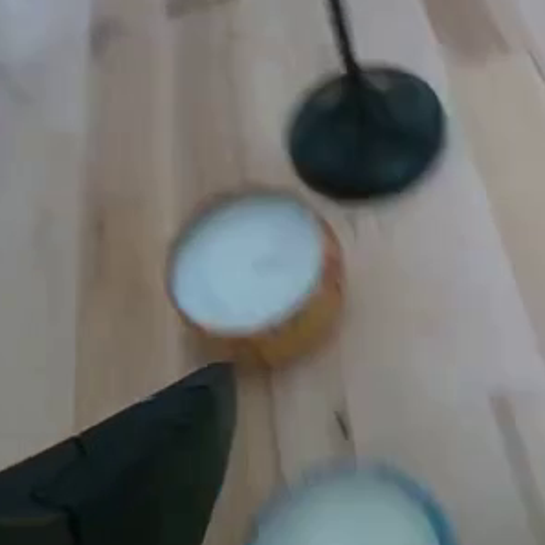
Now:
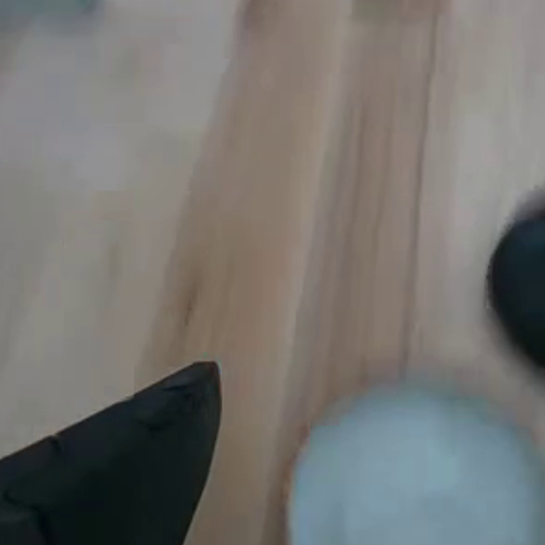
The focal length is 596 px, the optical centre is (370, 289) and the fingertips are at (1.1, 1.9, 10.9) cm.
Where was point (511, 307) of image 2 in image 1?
[303, 164]
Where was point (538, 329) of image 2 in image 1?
[325, 169]
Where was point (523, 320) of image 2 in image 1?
[313, 168]
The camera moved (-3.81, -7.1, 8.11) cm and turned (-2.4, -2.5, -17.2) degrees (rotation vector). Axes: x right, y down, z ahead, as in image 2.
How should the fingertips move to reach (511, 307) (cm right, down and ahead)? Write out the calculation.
Match in image 1: (303, 164)
Lens distortion: small
With the camera's turn undone = (303, 164) rotated by (2.4, 2.5, 17.2) degrees = (372, 128)
Shift in y = 128 - 307 = -179 px
Pixels from centre = 128 - 289 = -161 px
Depth = (focal length * move down - pixels from centre * move ahead) / shift = (596 * (-7.1) - (-161) * 8.11) / (-179) = (-4231.6 - (-1305.71)) / (-179) = -2925.89 / (-179) = 16.3 cm
Right of the camera = (x - centre x) * depth / focal length = (511 - 370) * 16.3 / 596 = 3.9 cm
Down from the camera = (y - centre y) * depth / focal length = (307 - 289) * 16.3 / 596 = 0.5 cm
From the fingertips = (right, down, depth) - fingertips = (3.9, 0.5, 16.3) - (1.1, 1.9, 10.9) = (2.8, -1.4, 5.4) cm
Between the fingers? no
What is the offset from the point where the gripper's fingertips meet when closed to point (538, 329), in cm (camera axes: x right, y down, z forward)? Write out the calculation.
Match in image 1: (325, 169)
Lens distortion: small
With the camera's turn undone = (325, 169) rotated by (2.4, 2.5, 17.2) degrees = (392, 139)
Shift in y = 139 - 329 = -190 px
Pixels from centre = 139 - 289 = -150 px
Depth = (focal length * move down - pixels from centre * move ahead) / shift = (596 * (-7.1) - (-150) * 8.11) / (-190) = (-4231.6 - (-1216.5)) / (-190) = -3015.1 / (-190) = 15.9 cm
Right of the camera = (x - centre x) * depth / focal length = (538 - 370) * 15.9 / 596 = 4.5 cm
Down from the camera = (y - centre y) * depth / focal length = (329 - 289) * 15.9 / 596 = 1.1 cm
From the fingertips = (right, down, depth) - fingertips = (4.5, 1.1, 15.9) - (1.1, 1.9, 10.9) = (3.4, -0.8, 5.0) cm
Between the fingers? no
